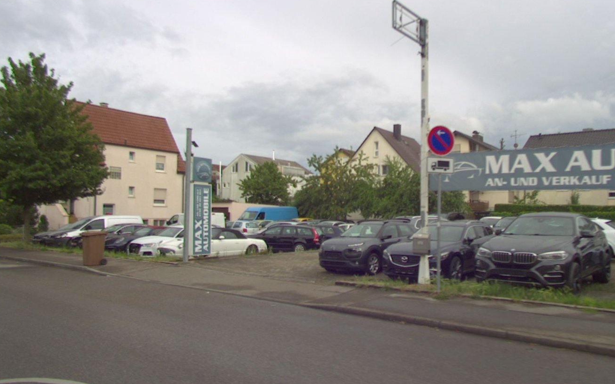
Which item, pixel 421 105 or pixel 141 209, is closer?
pixel 421 105

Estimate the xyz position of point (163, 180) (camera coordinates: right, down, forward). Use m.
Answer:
(-12.43, -0.95, 41.81)

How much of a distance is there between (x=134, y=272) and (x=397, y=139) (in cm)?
3337

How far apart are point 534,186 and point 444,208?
22407 mm

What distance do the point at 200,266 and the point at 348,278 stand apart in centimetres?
552

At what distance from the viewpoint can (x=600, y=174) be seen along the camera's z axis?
26.3 ft

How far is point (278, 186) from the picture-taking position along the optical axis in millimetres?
55400

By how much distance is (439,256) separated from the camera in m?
10.6

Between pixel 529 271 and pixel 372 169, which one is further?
pixel 372 169

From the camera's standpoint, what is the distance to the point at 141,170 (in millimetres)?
40214

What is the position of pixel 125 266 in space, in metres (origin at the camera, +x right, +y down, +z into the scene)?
(-5.81, 2.33, 15.40)

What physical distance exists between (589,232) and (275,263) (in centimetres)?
1007

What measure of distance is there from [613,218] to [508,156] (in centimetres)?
2178

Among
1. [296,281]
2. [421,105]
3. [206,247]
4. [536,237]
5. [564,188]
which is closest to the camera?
[564,188]

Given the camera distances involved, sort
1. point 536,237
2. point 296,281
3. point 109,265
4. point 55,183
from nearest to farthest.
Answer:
point 536,237, point 296,281, point 109,265, point 55,183

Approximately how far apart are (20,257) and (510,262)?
18467mm

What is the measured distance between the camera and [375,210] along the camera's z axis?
3414cm

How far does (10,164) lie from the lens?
72.4ft

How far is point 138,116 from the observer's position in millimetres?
44249

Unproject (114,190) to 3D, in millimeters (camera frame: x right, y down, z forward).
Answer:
(-15253, -88, 38371)

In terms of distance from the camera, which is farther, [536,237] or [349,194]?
[349,194]

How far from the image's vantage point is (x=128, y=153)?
129 ft

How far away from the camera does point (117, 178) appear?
38.7 m
